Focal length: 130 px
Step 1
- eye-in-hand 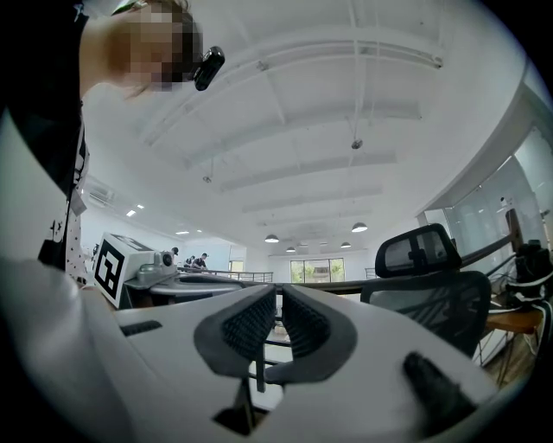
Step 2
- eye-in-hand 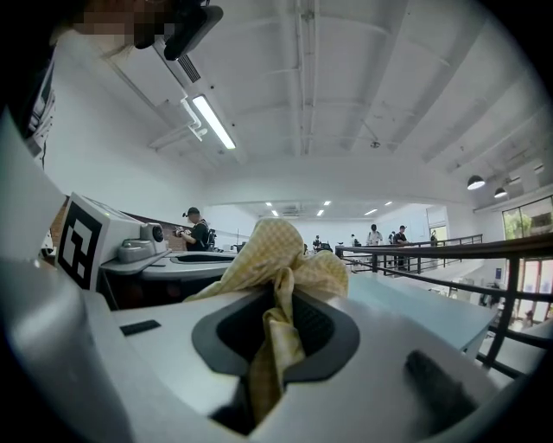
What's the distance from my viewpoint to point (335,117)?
approx. 2.2 m

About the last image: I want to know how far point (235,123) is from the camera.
approx. 2.3 m

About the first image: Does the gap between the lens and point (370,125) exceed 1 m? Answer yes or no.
yes

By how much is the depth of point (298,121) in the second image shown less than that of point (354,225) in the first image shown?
1.7 m

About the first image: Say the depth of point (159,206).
approx. 2.5 m

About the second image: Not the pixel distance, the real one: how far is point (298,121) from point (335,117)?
approx. 0.8 m

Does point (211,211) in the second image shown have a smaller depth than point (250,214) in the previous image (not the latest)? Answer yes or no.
yes

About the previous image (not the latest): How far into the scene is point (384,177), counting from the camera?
approx. 3.4 m

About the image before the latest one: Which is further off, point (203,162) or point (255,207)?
point (255,207)

